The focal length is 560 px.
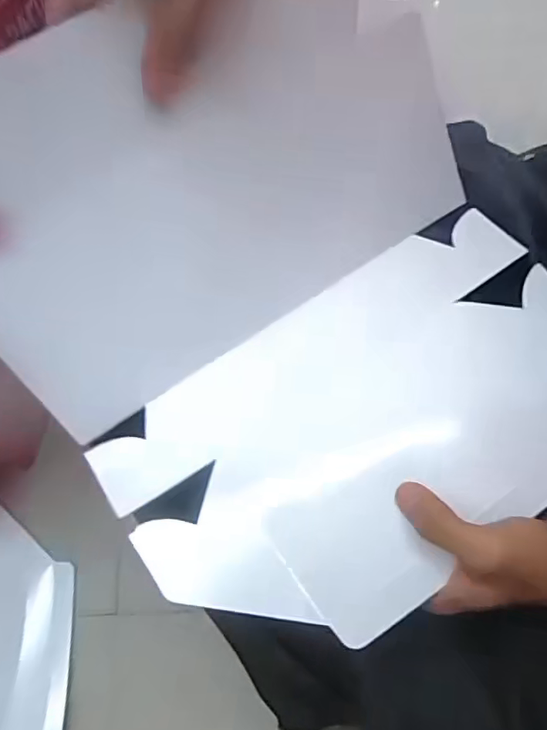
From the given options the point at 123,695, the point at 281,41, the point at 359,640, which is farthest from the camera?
the point at 123,695

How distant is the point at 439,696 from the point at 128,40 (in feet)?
1.536

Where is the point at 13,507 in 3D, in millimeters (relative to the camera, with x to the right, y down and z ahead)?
(-236, 140, 533)

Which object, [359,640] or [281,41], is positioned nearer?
[359,640]

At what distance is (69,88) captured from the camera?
28.3 centimetres

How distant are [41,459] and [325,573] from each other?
0.373 metres

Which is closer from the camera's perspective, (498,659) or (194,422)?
(194,422)

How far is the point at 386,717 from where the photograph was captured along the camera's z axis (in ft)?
1.263

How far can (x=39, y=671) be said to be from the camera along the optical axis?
46.8 centimetres

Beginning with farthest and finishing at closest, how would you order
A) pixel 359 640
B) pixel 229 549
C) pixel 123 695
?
pixel 123 695, pixel 229 549, pixel 359 640

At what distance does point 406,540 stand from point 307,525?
0.054m

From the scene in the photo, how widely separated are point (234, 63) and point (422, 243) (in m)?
0.150

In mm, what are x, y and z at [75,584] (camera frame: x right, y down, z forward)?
(-176, 207, 504)

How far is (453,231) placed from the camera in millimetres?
375

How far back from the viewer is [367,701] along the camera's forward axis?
0.398m

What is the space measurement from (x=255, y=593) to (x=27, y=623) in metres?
0.315

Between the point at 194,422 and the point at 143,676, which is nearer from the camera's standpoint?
the point at 194,422

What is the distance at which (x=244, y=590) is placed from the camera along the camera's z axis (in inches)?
10.75

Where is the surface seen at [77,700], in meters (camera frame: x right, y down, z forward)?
(-0.167, 0.296, 0.464)

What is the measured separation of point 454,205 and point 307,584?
10.47 inches

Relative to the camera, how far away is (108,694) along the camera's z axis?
0.471 meters

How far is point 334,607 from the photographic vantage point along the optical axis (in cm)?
26.4

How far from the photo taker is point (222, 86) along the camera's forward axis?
316 mm
